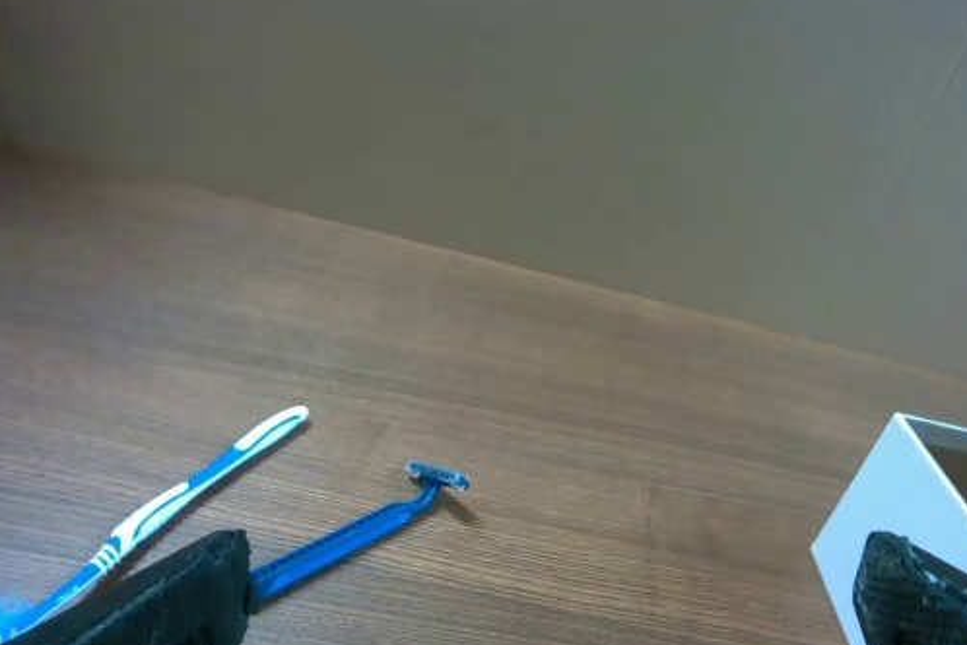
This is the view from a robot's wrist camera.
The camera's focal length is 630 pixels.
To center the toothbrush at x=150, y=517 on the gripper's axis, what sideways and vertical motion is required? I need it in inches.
left by 7 in and down by 5 in
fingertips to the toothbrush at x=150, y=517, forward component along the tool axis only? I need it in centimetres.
14 cm
